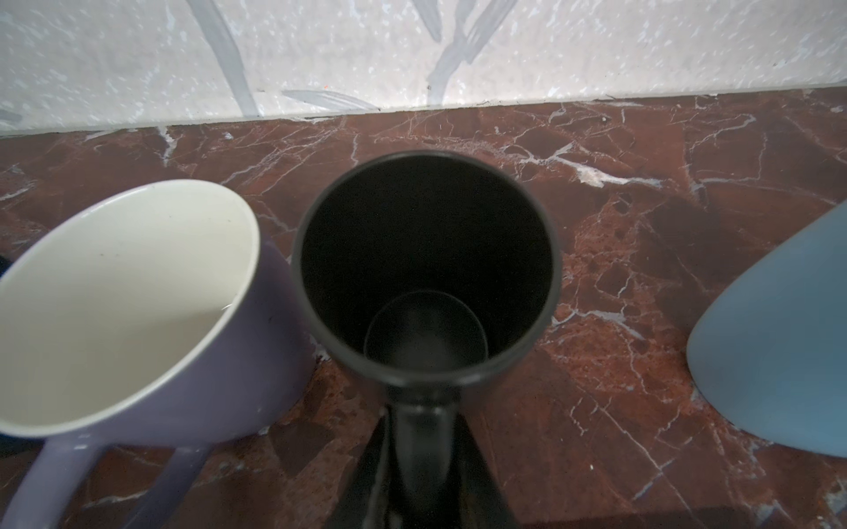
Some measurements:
[request] Measure the sideways offset of the lavender mug at (104, 371) from the jaws. (in centimetres) Use signs: + is right.
[reply] -12.2
[request] What advance is still needed to bring the fingertips level with the lavender mug at (104, 371), in centimetres?
[reply] 2.1
